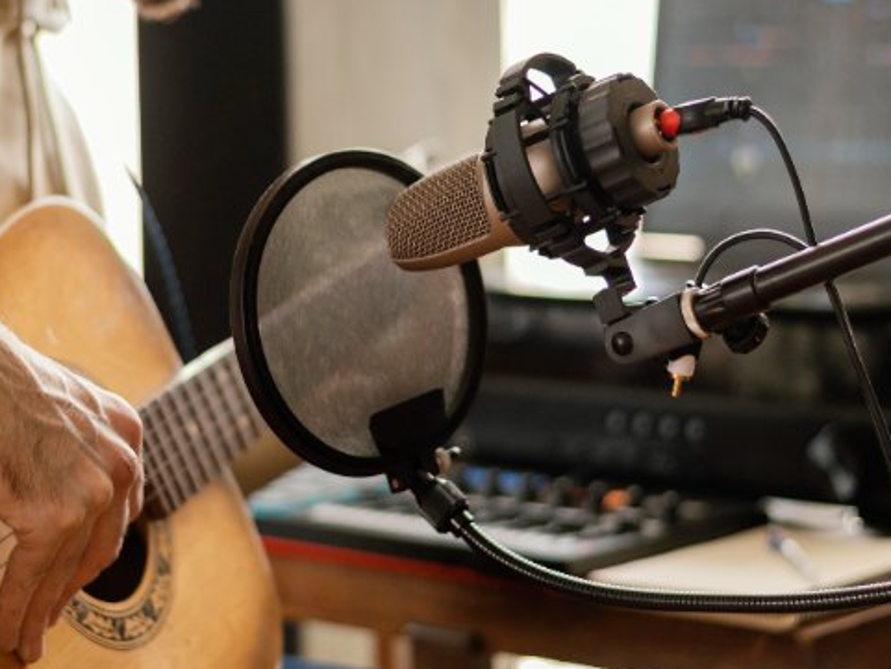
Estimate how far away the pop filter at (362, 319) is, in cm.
87.7
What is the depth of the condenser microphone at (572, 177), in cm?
71.7
